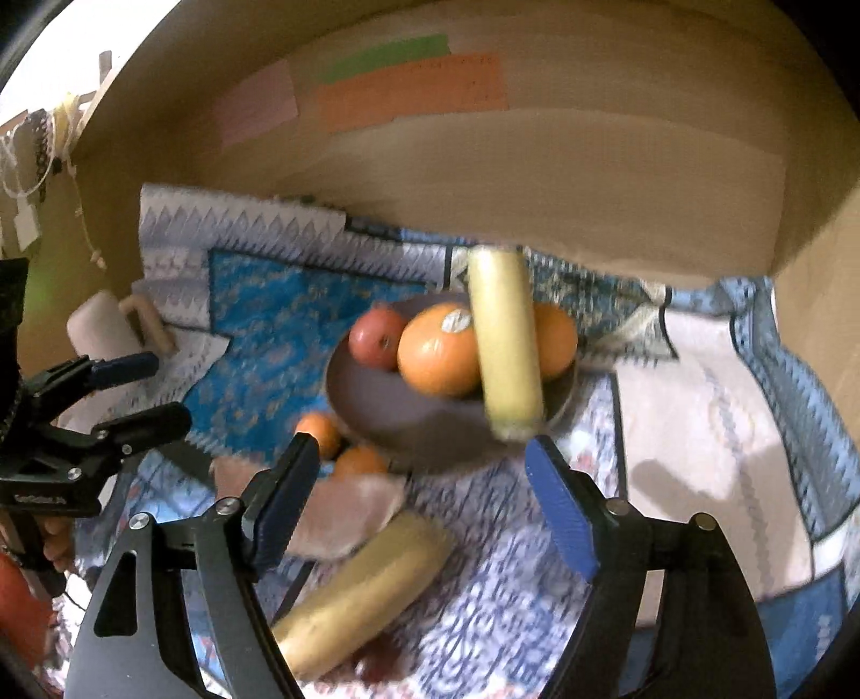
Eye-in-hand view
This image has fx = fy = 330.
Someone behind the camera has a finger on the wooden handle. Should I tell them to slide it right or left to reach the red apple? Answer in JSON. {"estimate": "right"}
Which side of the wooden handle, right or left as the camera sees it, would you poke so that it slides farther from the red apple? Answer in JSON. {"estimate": "right"}
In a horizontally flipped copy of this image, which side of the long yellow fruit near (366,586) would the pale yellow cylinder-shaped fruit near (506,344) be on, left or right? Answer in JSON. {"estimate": "left"}
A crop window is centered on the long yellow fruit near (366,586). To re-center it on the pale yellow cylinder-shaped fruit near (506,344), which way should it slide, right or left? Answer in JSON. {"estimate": "right"}
